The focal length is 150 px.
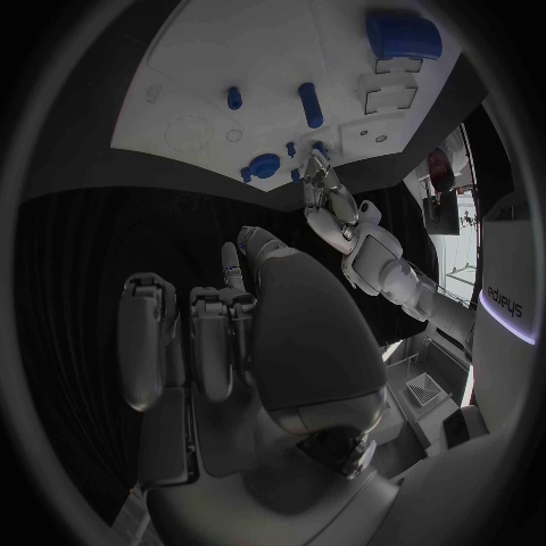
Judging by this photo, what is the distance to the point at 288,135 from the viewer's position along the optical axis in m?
0.206

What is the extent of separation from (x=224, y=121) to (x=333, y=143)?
195mm

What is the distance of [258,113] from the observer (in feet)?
0.448

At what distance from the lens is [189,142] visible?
0.166 meters

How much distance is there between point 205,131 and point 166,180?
137 mm

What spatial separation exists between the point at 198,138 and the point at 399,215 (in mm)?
1524

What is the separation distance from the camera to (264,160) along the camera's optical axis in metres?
0.251

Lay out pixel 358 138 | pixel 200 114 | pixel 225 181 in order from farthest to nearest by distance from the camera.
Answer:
1. pixel 225 181
2. pixel 358 138
3. pixel 200 114

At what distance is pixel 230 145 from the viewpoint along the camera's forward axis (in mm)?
200

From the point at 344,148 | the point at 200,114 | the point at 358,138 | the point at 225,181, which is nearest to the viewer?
the point at 200,114

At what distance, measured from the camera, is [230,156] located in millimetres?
229

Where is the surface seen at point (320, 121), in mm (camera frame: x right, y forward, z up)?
(49, 113, 116)

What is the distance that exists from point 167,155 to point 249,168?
0.154m

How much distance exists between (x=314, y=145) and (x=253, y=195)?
0.887 ft

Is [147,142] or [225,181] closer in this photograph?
[147,142]

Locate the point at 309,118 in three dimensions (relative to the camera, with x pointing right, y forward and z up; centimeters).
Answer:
(3.9, 11.4, 11.7)

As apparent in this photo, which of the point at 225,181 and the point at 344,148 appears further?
the point at 225,181

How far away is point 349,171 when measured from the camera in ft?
1.230

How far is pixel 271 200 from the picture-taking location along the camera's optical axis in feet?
1.884

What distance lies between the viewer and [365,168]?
36.1cm

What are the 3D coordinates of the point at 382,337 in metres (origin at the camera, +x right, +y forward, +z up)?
(1.023, 1.096, -0.463)

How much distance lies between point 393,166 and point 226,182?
0.490m
